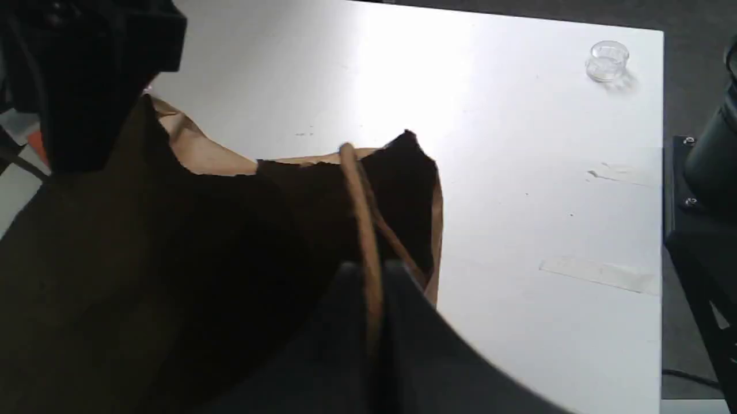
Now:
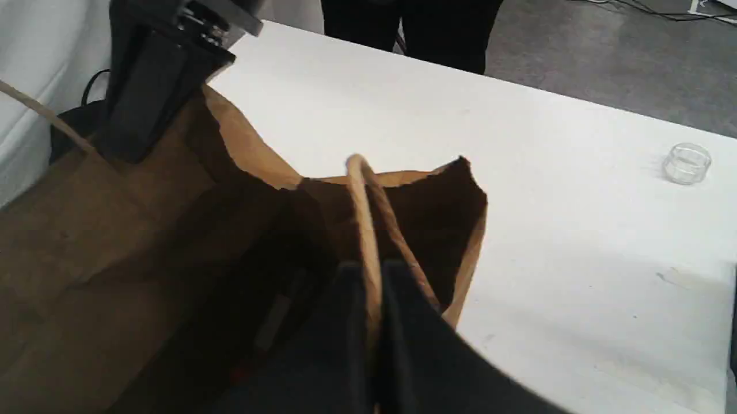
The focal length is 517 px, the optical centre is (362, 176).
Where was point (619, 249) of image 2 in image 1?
[551, 155]
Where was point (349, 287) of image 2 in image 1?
on the gripper
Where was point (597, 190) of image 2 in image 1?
[525, 101]
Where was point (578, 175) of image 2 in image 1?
[505, 91]
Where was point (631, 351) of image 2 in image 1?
[572, 248]
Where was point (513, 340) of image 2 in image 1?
[461, 258]
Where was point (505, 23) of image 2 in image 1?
out of view
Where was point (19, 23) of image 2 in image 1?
out of view
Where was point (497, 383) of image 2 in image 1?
on the gripper
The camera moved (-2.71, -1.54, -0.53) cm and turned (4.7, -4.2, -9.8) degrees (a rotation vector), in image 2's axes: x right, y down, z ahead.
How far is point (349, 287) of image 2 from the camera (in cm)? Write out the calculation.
Match in image 1: it moves with the camera, so can't triangulate
Depth by eye ≈ 10.2 cm
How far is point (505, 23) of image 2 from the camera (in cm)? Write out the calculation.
Match in image 1: out of view, so can't triangulate
Depth by eye ≈ 203.0 cm
